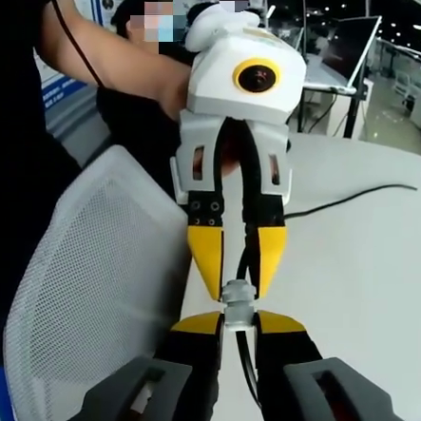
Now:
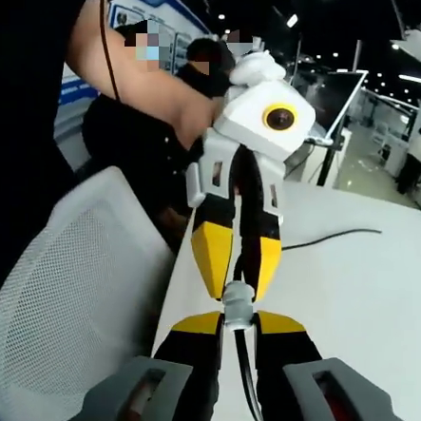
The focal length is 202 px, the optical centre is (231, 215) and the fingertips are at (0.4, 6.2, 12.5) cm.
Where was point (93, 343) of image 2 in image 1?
[123, 322]
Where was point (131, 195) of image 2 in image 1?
[140, 170]
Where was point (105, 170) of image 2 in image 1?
[108, 151]
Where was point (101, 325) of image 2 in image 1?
[128, 303]
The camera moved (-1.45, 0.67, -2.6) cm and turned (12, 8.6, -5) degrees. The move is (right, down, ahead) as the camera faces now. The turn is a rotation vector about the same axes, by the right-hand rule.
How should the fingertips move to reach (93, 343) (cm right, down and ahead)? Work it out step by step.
Same point in image 1: (123, 322)
Lens distortion: too large to triangulate
Depth: about 17.6 cm
Right of the camera: about -18.1 cm
Down from the camera: about 16.8 cm
From the fingertips = (right, down, depth) - fingertips = (-18.1, 16.8, 17.6) - (0.4, 6.2, 12.5) = (-18.5, 10.6, 5.1) cm
Would the fingertips close on that exact spot? no
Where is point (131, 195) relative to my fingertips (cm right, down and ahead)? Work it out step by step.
Same point in image 1: (140, 170)
Lens distortion: too large to triangulate
Depth: about 29.2 cm
Right of the camera: about -16.0 cm
Down from the camera: about -3.2 cm
From the fingertips = (right, down, depth) - fingertips = (-16.0, -3.2, 29.2) - (0.4, 6.2, 12.5) = (-16.4, -9.4, 16.7) cm
Would the fingertips close on that exact spot? no
